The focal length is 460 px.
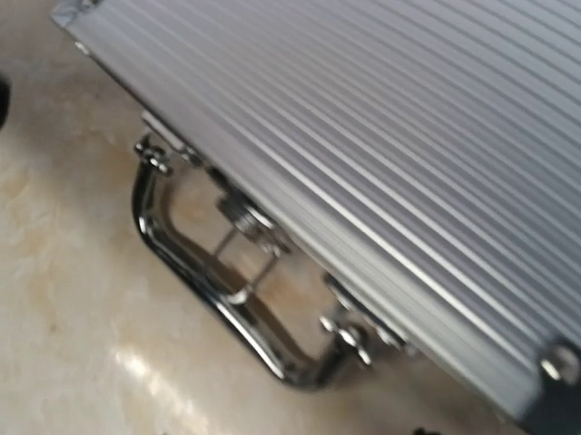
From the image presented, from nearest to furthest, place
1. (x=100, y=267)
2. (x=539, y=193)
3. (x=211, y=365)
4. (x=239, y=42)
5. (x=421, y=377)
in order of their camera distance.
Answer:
(x=539, y=193) → (x=239, y=42) → (x=421, y=377) → (x=211, y=365) → (x=100, y=267)

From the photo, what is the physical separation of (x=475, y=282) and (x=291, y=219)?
0.135 ft

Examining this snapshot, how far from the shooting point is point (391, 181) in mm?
99

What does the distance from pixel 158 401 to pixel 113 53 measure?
0.411ft

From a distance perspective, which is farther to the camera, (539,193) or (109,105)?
(109,105)

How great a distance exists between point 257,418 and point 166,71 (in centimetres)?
11.8

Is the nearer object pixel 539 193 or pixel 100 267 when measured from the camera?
pixel 539 193

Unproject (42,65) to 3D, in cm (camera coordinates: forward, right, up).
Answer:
(23.8, -13.9, 8.7)

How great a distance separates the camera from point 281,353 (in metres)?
0.158

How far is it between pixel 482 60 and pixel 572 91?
22 mm

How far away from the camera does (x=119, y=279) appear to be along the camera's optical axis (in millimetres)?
185

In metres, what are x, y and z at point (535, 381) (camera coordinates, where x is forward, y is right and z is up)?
(0.080, 0.048, -0.031)

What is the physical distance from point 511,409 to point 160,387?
129mm

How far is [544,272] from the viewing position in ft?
0.279

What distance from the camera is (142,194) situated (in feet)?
0.560

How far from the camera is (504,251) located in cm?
8.8

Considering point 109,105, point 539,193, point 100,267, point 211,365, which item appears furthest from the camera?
point 109,105

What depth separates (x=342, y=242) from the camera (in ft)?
0.322

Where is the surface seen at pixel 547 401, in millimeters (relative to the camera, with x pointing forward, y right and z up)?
(78, 50, -35)

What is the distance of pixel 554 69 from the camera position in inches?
3.76

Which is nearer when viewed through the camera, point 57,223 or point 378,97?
point 378,97

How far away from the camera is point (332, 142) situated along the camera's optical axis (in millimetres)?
105

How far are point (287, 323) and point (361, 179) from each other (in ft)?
0.253
